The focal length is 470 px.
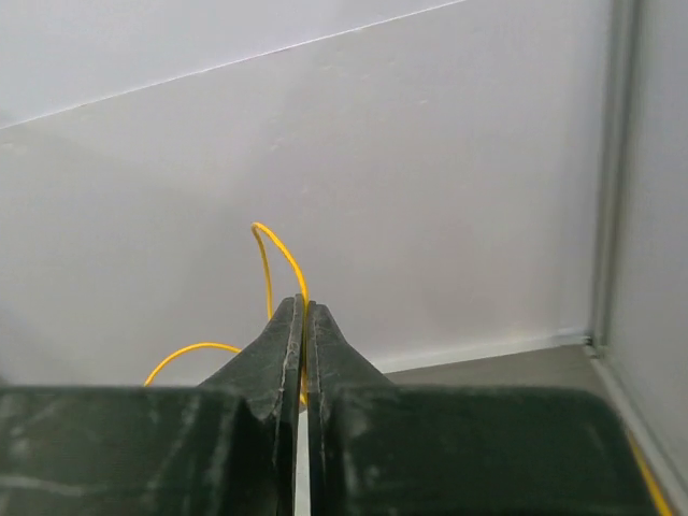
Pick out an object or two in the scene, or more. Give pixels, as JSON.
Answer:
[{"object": "yellow-orange wire", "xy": [266, 269]}]

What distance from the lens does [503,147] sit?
66.3 centimetres

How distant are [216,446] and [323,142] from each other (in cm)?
64.2

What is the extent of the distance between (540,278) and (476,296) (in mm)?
104

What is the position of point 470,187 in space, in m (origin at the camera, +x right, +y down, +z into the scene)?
(0.184, -0.103, 0.696)

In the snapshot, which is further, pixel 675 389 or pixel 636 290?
pixel 636 290

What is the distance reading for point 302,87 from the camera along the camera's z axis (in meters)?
0.612

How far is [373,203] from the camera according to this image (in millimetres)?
707

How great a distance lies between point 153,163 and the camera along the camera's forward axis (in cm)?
66.4

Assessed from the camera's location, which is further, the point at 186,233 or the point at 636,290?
the point at 186,233

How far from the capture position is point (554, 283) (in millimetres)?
794

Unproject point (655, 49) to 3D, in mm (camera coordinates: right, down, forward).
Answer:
(334, -224, 520)

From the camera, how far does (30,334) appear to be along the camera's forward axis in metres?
0.842

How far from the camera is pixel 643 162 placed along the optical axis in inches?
22.70

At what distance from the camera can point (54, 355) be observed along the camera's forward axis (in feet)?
2.862

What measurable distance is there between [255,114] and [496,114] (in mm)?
325

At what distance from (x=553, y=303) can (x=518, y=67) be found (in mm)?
407

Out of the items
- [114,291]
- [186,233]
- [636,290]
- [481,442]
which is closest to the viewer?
[481,442]
